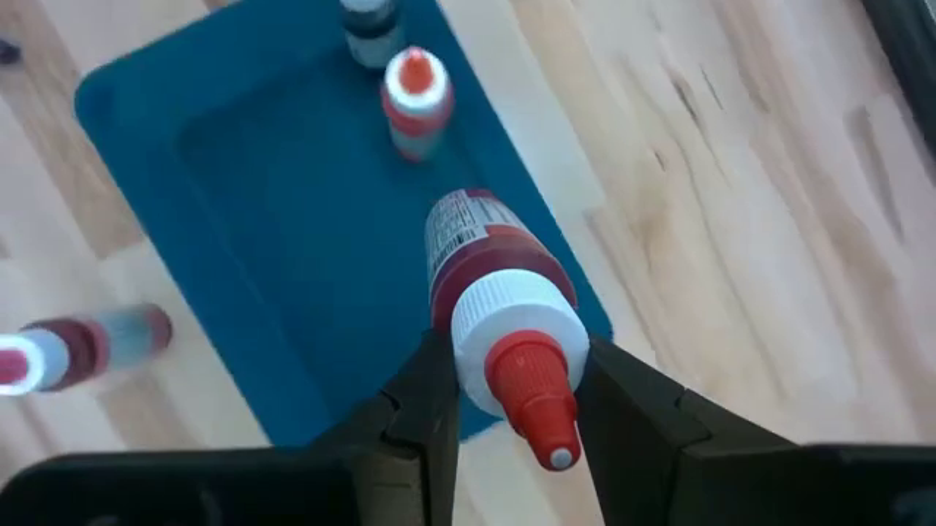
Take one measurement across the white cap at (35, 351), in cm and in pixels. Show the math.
True span ≈ 2.7 cm
Endpoints: (35, 329), (35, 390)
Span in pixels = 390 − 329 = 61 px
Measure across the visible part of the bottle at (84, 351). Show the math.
True span ≈ 3.2 cm
Endpoints: (79, 315), (88, 379)
Span in pixels = √((88 − 79)² + (379 − 315)²) = 65 px
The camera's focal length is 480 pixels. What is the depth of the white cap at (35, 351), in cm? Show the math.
Distance from the camera = focal length × true span ÷ span in pixels = 480 × 2.7 ÷ 61 = 21.2 cm
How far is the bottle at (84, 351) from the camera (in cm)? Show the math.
Distance from the camera = focal length × true span ÷ span in pixels = 480 × 3.2 ÷ 65 = 23.6 cm
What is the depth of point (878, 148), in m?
0.339
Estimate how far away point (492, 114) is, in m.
0.251
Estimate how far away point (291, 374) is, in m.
0.296
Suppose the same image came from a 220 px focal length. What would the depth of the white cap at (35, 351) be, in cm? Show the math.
Distance from the camera = focal length × true span ÷ span in pixels = 220 × 2.7 ÷ 61 = 9.7 cm
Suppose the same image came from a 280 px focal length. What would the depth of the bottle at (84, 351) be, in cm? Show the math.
Distance from the camera = focal length × true span ÷ span in pixels = 280 × 3.2 ÷ 65 = 13.8 cm
